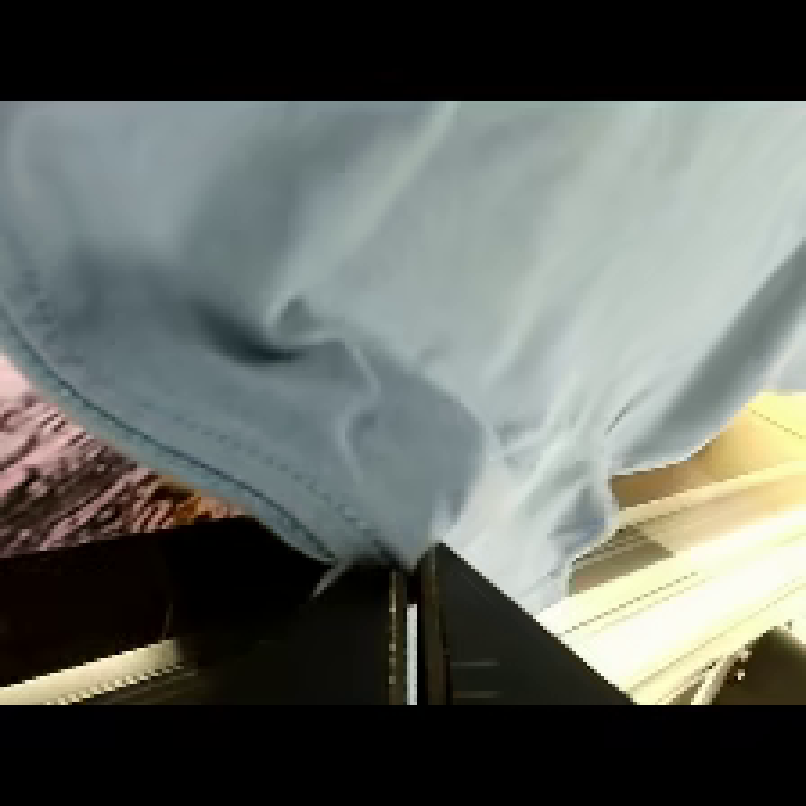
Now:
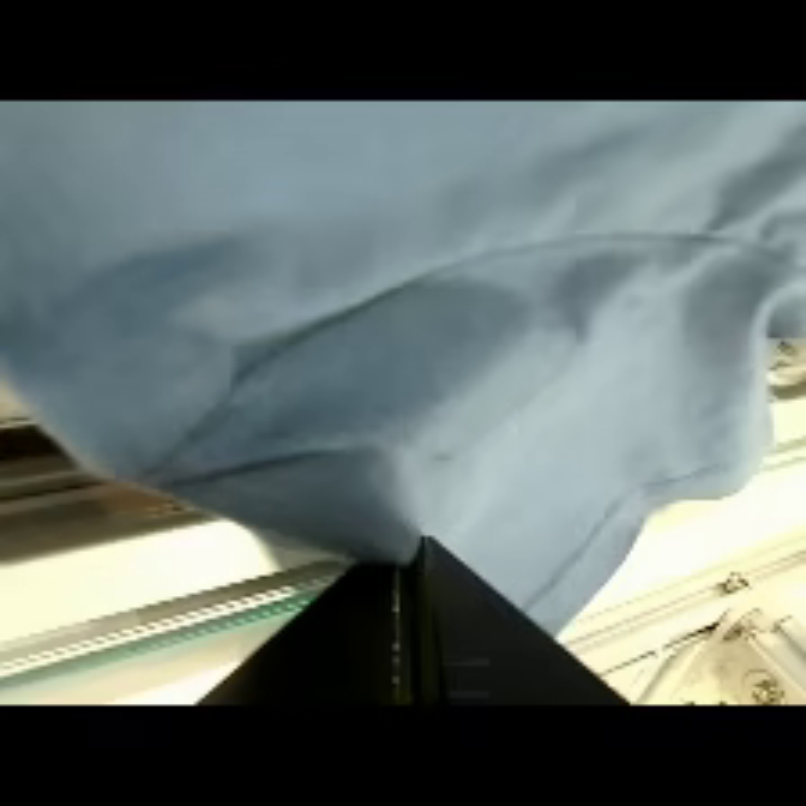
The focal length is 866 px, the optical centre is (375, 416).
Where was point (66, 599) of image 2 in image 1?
out of view
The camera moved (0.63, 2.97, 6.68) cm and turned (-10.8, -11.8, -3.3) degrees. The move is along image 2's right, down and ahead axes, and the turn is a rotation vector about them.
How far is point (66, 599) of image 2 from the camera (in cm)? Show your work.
In image 1: out of view, so can't triangulate
Depth by eye ≈ 19.3 cm
